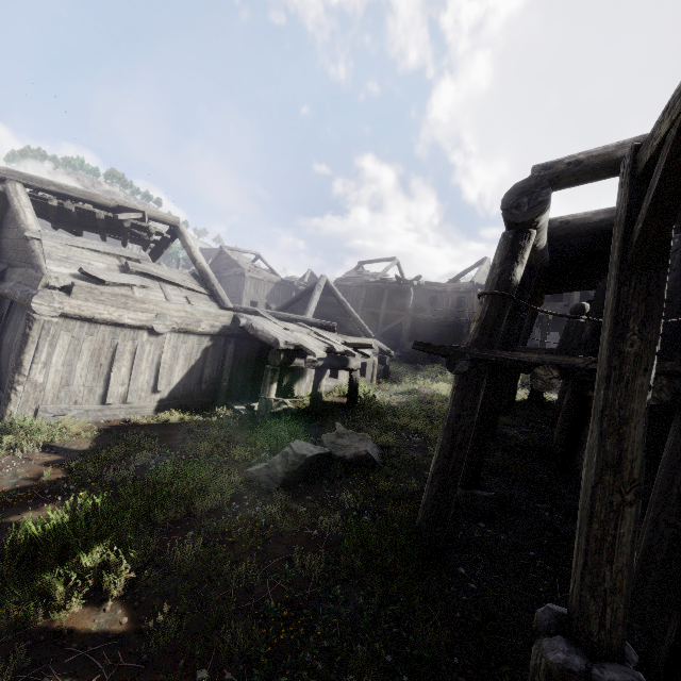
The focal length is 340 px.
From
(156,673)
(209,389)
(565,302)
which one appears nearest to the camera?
(156,673)

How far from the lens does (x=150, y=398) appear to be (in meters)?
9.53

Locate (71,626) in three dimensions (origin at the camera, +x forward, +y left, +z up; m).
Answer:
(3.28, 2.59, -2.75)

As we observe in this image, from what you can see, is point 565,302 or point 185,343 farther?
point 565,302

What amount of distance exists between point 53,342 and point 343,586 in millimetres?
8022

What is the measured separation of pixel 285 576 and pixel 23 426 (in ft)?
20.7

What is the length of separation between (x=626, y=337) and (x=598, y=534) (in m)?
1.38

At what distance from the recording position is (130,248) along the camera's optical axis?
3997 centimetres

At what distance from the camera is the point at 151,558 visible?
14.2 ft

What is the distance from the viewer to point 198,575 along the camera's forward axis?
13.7 feet

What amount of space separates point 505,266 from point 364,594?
460cm

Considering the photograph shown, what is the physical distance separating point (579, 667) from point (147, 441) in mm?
8199

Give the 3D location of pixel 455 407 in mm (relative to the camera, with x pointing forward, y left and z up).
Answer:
(4840, -1641, -945)

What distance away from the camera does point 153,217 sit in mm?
12781

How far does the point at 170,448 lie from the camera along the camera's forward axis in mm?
7602

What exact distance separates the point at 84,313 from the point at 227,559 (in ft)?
22.1

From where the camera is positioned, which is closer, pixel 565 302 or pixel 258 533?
pixel 258 533

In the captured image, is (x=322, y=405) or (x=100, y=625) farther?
(x=322, y=405)

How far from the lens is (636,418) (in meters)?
2.33

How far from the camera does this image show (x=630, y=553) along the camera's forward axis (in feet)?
7.49

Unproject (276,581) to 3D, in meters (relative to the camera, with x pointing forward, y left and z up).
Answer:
(4.20, 0.79, -2.97)

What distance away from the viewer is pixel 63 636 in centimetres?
320

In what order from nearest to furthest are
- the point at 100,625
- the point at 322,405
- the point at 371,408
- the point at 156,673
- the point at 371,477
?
the point at 156,673 → the point at 100,625 → the point at 371,477 → the point at 371,408 → the point at 322,405
